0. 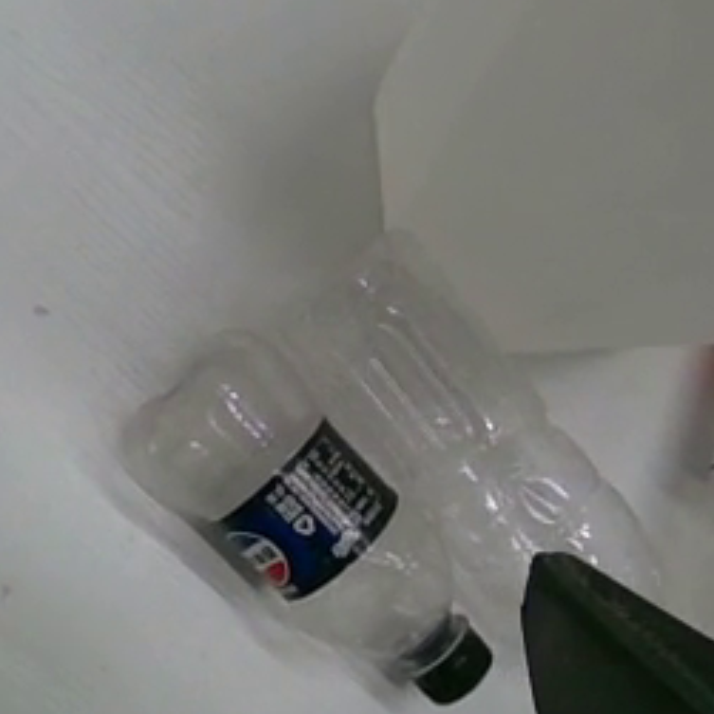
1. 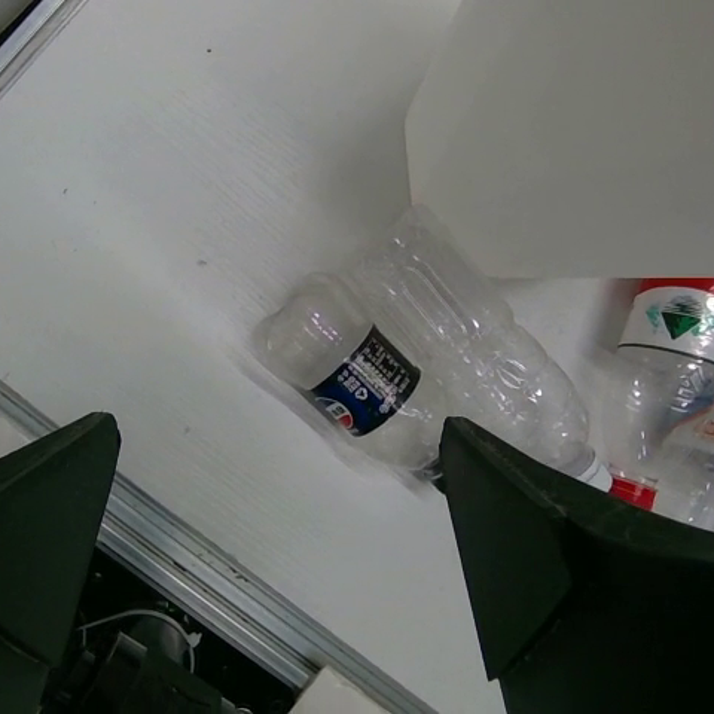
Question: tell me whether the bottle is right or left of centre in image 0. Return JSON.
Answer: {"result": "left"}

